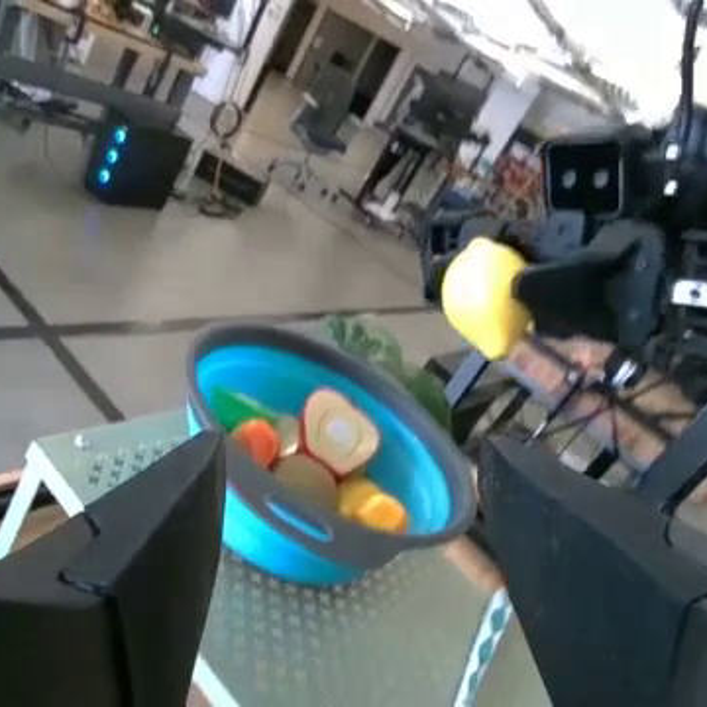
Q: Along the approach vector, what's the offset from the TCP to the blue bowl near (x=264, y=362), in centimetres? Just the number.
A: 32.5
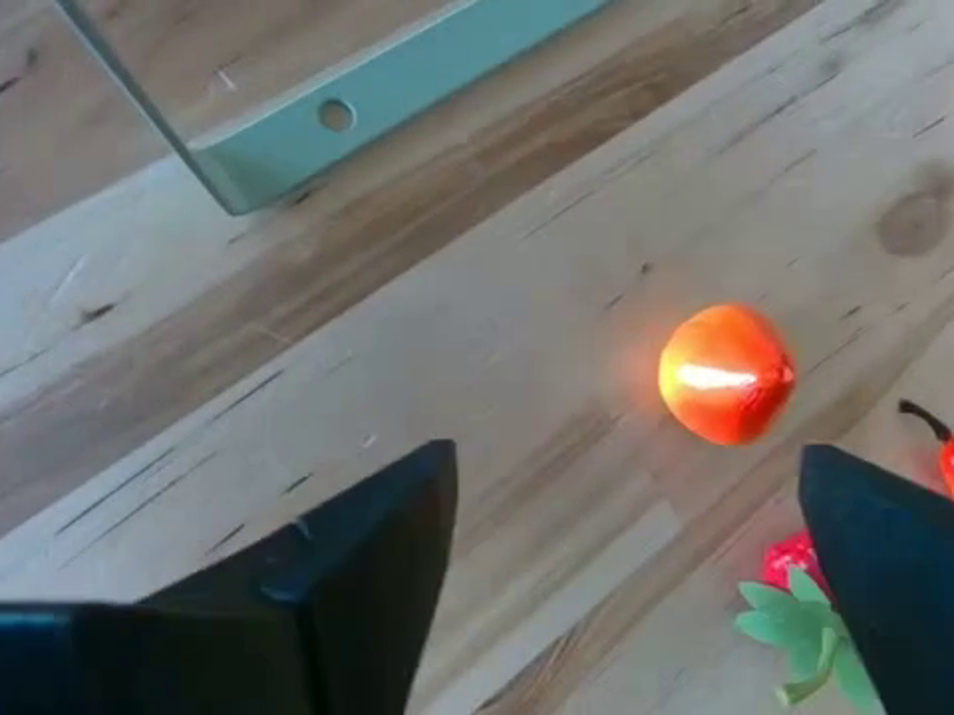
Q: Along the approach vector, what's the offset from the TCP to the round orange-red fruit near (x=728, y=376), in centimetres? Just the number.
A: 2.9
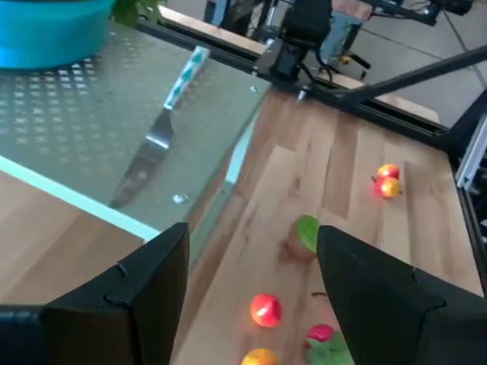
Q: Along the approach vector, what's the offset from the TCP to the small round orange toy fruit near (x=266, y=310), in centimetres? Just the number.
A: 15.1
